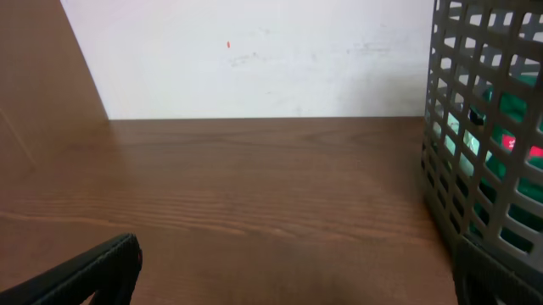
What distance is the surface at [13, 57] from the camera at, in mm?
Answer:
498 mm
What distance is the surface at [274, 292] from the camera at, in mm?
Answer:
280 mm
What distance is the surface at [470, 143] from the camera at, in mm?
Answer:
236 mm
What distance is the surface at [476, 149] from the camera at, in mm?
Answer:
229 mm
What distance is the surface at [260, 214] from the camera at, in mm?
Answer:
379 mm
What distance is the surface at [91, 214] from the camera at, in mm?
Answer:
404 mm
